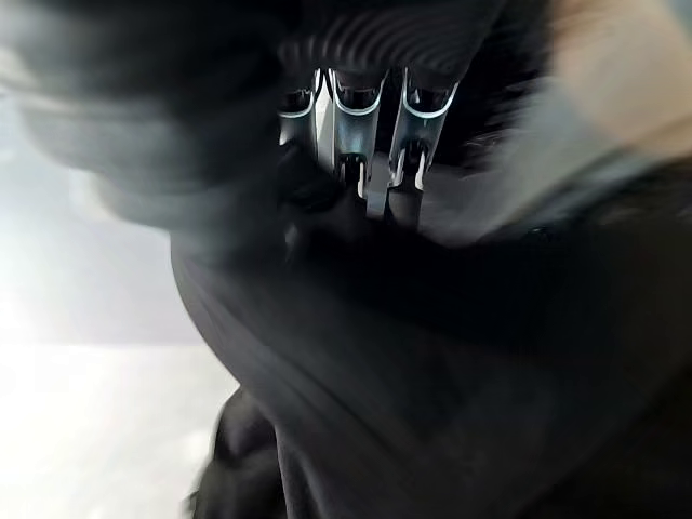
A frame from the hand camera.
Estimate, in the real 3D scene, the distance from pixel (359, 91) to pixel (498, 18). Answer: Around 113 millimeters.
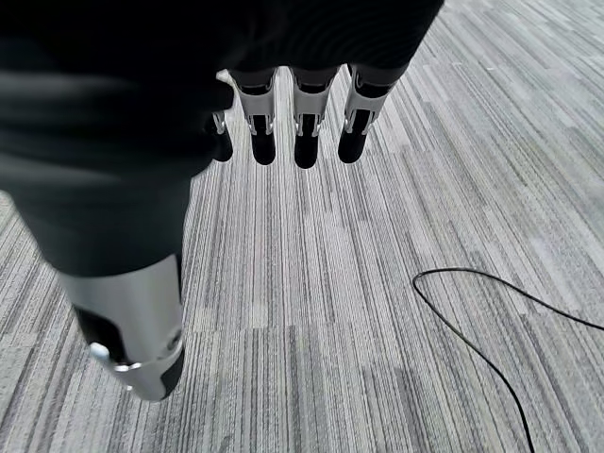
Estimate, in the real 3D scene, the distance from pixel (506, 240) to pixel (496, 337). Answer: Around 224 millimeters.
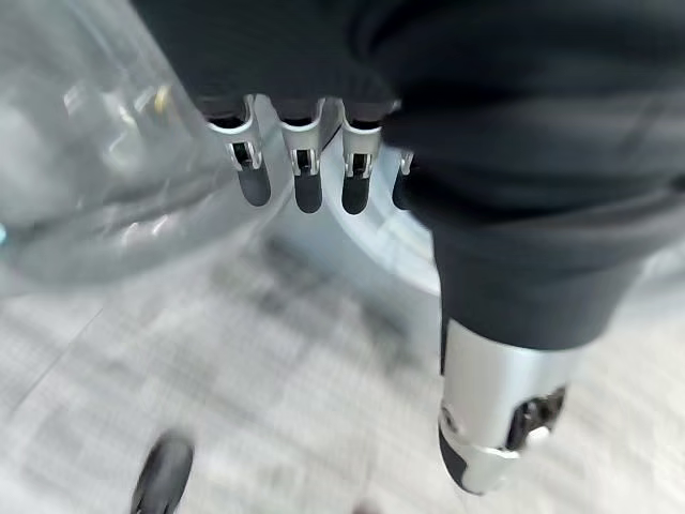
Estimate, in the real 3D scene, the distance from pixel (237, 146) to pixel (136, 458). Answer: Around 568 millimeters.
